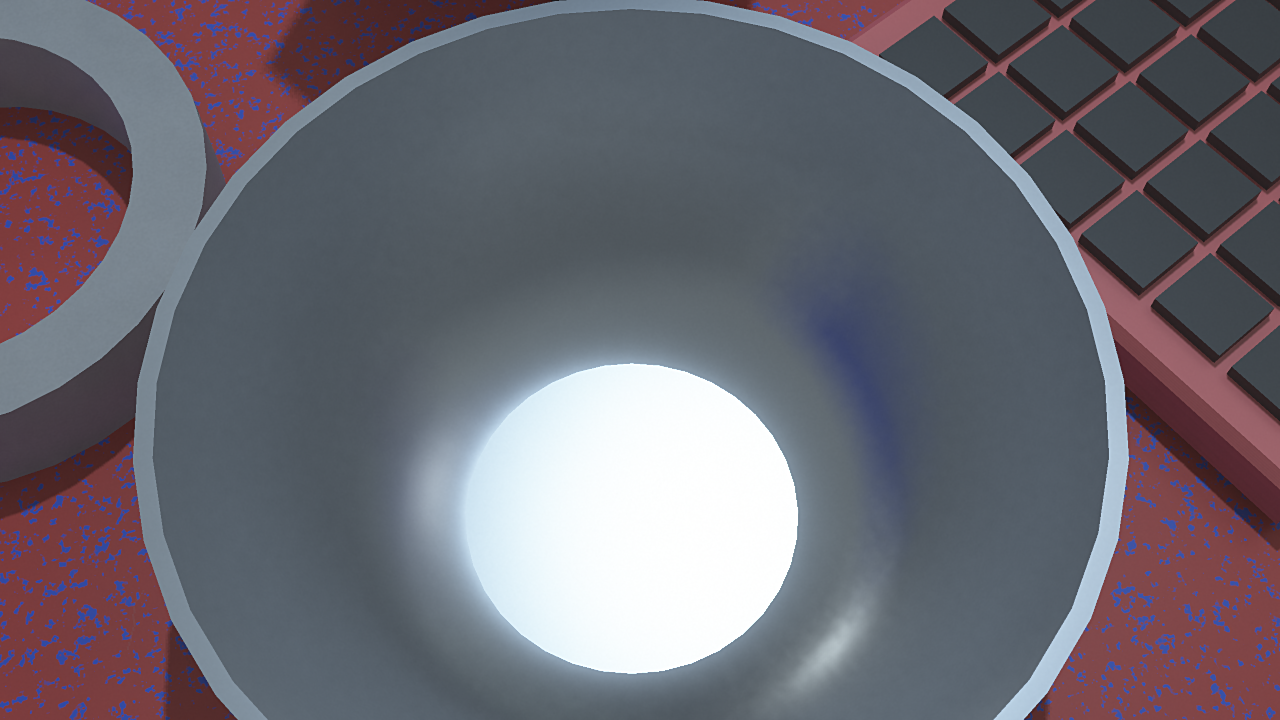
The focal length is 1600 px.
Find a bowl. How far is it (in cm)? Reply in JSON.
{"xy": [630, 391], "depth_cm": 31.0}
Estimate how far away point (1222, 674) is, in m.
0.29
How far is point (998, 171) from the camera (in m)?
0.27
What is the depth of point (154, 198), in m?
0.31
